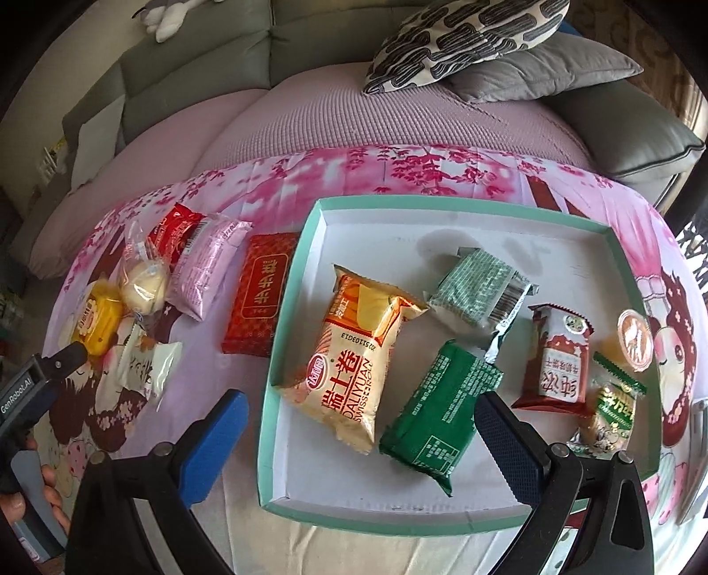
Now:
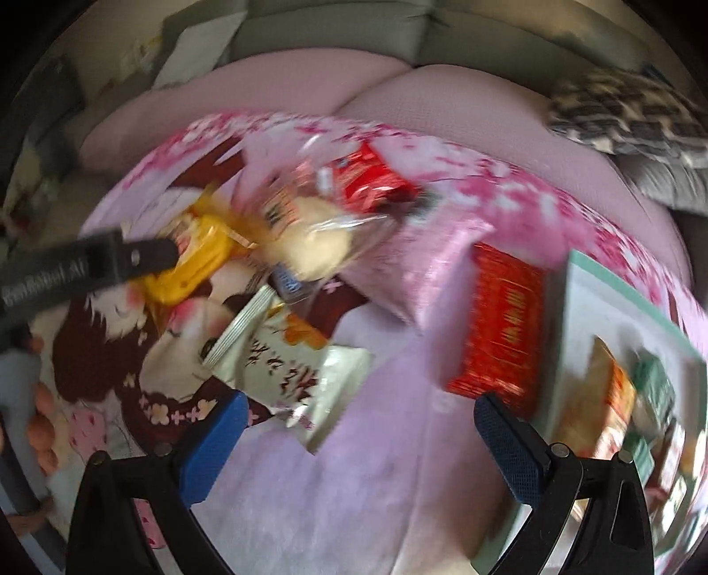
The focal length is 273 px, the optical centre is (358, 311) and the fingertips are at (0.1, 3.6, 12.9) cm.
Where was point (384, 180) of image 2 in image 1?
[179, 228]
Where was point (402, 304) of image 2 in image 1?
[189, 306]
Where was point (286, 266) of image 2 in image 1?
[136, 309]
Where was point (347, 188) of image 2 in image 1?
[159, 246]
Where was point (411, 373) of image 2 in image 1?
[205, 348]
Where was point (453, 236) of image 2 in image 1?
[210, 247]
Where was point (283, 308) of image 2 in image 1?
[143, 334]
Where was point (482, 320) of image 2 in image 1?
[239, 294]
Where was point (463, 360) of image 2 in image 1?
[228, 328]
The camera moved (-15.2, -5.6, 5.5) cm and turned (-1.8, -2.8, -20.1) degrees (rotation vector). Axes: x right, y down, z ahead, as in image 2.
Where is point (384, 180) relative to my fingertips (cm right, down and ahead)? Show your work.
In image 1: (179, 228)
Lens distortion: too large to triangulate
Depth ≈ 18.0 cm
Right of the camera ≈ 1.9 cm
Down from the camera ≈ -9.5 cm
Offset = (right, down, depth) - fingertips = (1.9, -9.5, 18.0) - (0.1, 3.6, 12.9) = (1.8, -13.1, 5.1) cm
Would closing now pinch that exact spot? no
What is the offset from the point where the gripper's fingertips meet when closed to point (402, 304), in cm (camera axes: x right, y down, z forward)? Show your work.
In image 1: (189, 306)
Lens distortion: too large to triangulate
Depth ≈ 15.7 cm
Right of the camera = (x - centre x) · depth / focal length = (402 - 358) · 15.7 / 273 = 2.5 cm
Down from the camera = (y - centre y) · depth / focal length = (304 - 311) · 15.7 / 273 = -0.4 cm
Offset = (right, down, depth) - fingertips = (2.5, -0.4, 15.7) - (0.1, 3.6, 12.9) = (2.4, -4.0, 2.8) cm
Would closing now pinch that exact spot? no
